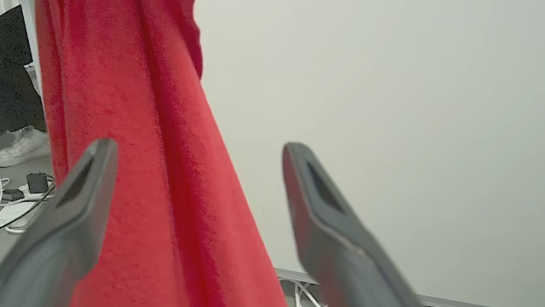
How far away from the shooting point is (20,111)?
1616 millimetres

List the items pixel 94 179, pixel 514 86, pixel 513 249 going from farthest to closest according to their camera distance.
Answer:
pixel 513 249, pixel 514 86, pixel 94 179

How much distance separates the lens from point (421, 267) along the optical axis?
2.521 feet

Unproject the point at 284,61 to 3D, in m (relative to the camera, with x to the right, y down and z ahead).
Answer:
(0.018, -0.150, 0.691)

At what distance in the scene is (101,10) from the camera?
0.13m

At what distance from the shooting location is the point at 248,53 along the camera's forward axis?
2.300 ft

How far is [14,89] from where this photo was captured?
62.00 inches

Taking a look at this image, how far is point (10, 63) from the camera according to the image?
1.53 m

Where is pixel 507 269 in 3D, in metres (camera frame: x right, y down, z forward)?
(0.367, 0.182, 0.729)

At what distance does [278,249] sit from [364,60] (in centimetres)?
39.3

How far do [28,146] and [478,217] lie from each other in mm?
1671

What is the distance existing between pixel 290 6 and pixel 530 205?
0.47 m

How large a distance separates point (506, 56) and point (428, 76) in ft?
0.32

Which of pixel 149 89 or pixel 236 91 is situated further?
pixel 236 91

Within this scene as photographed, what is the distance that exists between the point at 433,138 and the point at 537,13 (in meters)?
0.21

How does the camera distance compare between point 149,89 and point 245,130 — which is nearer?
point 149,89

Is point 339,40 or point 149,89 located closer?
point 149,89

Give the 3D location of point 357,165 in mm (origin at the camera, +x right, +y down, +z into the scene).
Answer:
(137, 20, 728)

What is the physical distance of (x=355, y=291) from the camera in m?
0.07

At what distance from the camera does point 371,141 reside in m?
0.70

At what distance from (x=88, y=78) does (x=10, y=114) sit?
1.80 meters

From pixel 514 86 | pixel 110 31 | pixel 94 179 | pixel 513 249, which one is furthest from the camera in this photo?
pixel 513 249

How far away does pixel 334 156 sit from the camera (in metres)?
0.73
